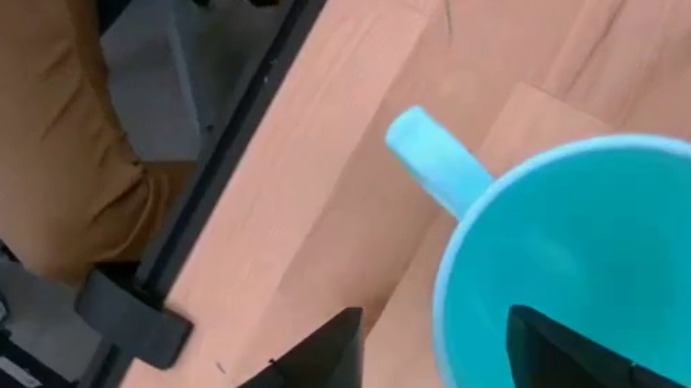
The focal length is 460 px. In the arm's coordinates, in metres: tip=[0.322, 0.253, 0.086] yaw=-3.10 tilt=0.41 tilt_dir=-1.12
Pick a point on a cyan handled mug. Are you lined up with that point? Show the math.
Cyan handled mug: pixel (629, 295)
Where the gripper would land: (434, 326)
Offset right in the image ≈ 0.061 m
Offset up in the image ≈ 0.003 m
Image right, in the arm's axes = (cos(yaw), sin(yaw)) = (cos(-3.10), sin(-3.10)) = (-0.999, -0.042)
Image up, in the arm's axes = (-sin(yaw), cos(yaw)) = (0.042, -0.999)
Move = offset right × image right + offset up × image up = 0.061 × (-0.999, -0.042) + 0.003 × (0.042, -0.999) = (-0.061, -0.006) m
Goal = tip + move = (0.322, 0.253) + (-0.061, -0.006) = (0.261, 0.247) m
Distance to move = √((-0.061)² + (-0.006)²) = 0.061 m
Lined up (within 0.02 m)? 0.061 ≥ 0.02, so no
